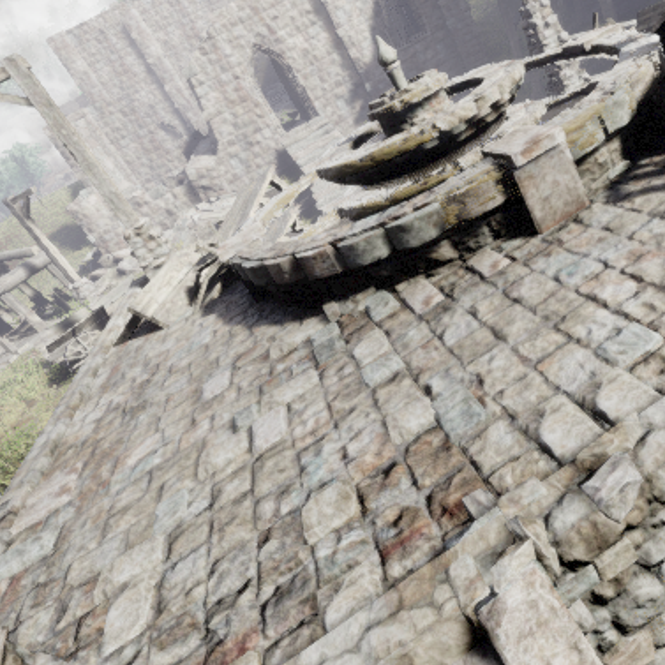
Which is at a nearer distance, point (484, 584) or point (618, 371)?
point (484, 584)

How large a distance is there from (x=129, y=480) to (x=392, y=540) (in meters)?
3.05

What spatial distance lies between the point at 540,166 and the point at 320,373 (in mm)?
2668

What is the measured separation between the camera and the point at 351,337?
17.3 ft

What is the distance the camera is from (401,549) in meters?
2.95

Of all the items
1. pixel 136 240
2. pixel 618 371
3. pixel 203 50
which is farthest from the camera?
pixel 203 50

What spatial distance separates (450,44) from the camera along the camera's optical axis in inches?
1022

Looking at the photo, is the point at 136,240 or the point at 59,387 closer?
the point at 136,240

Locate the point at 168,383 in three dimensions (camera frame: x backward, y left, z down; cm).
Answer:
(-688, 180, 54)

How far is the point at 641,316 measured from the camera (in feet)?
10.8

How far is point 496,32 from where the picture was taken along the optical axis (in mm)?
28913

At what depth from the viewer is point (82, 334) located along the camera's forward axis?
1513 centimetres

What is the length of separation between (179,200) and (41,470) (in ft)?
72.6

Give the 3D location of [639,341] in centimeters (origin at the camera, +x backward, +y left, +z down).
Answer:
(-308, -180, 5)

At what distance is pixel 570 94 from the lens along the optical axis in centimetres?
641

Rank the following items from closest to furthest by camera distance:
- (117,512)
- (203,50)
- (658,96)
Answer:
(117,512)
(658,96)
(203,50)

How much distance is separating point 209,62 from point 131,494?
24190 millimetres

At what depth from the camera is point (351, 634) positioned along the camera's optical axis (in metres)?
2.60

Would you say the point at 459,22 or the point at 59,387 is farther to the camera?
the point at 459,22

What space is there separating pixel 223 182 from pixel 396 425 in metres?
24.6

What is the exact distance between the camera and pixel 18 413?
604 inches

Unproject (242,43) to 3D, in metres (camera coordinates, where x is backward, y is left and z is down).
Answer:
(-24.85, 3.91, -12.94)

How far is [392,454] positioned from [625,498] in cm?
153
